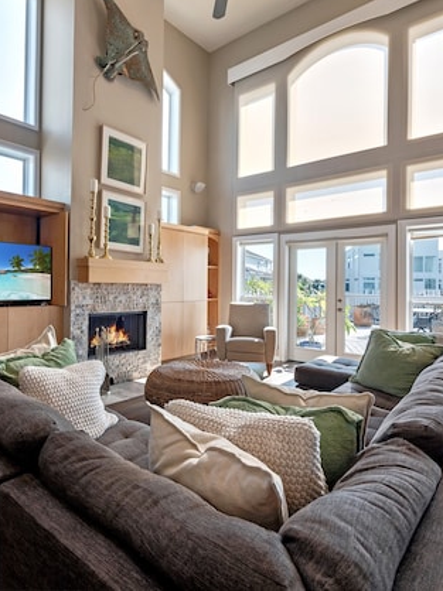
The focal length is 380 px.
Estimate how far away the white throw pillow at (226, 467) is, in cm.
81.3
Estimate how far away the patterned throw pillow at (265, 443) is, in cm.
93.8
